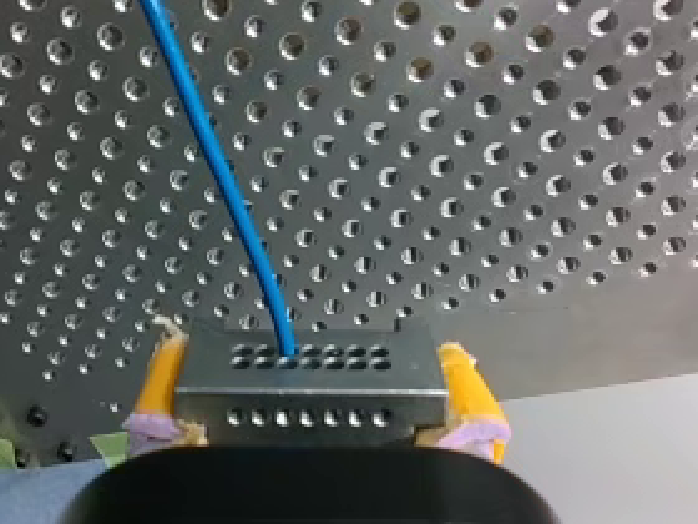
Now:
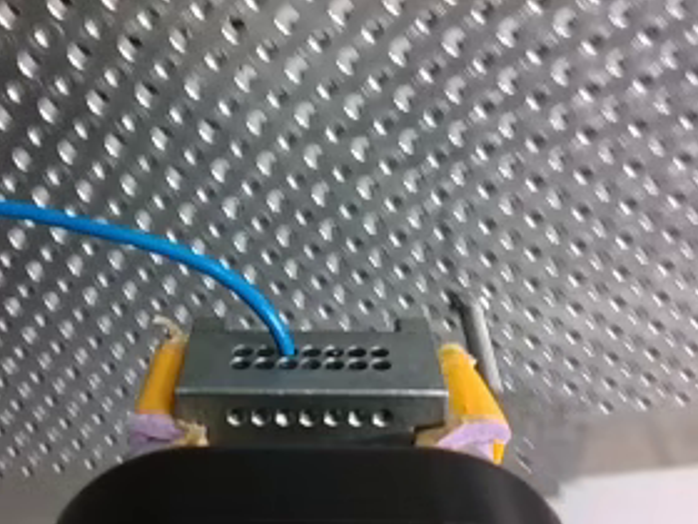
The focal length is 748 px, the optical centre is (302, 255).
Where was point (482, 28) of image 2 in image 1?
out of view
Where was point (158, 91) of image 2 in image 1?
out of view
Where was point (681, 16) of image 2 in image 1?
out of view
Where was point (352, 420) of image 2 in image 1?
moved
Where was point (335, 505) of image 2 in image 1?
on the gripper
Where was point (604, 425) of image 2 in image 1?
out of view
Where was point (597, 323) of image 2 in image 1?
out of view
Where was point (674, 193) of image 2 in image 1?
out of view
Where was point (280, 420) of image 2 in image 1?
moved
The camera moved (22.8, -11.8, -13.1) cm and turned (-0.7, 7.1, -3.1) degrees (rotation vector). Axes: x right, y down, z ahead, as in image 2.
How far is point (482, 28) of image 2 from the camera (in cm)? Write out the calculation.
Match in image 1: out of view, so can't triangulate
Estimated depth ~ 27.9 cm
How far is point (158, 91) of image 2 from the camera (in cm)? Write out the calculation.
Match in image 1: out of view, so can't triangulate
Estimated depth ~ 29.8 cm
